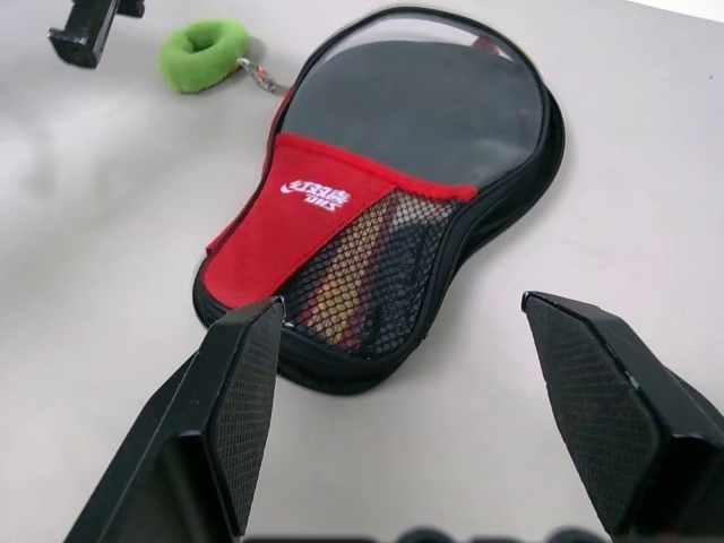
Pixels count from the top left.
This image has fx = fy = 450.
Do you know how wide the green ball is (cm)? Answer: 6.9 cm
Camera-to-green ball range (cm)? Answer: 31.0 cm
